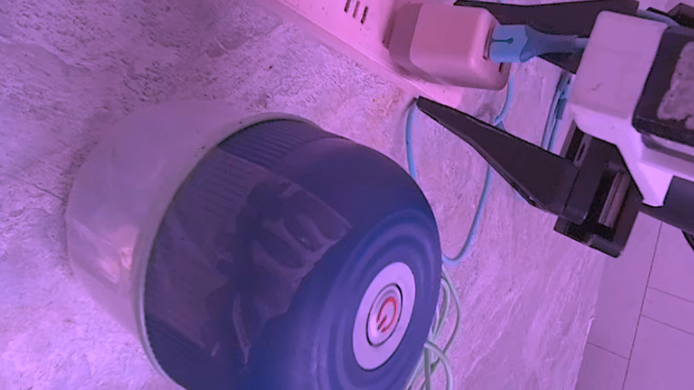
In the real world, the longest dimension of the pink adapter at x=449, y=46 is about 1.9 inches.
